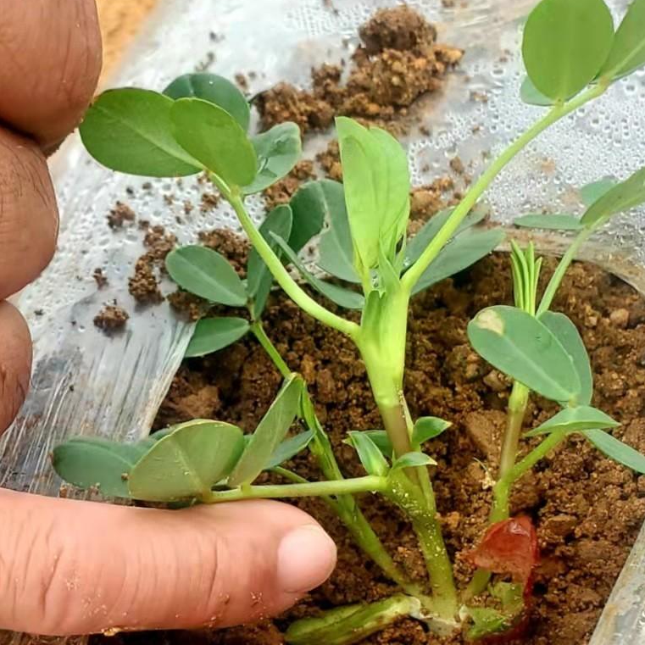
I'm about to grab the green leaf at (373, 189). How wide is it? 0.9 cm
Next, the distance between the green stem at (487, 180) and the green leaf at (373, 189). 1.6 cm
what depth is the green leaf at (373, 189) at 18.5 cm
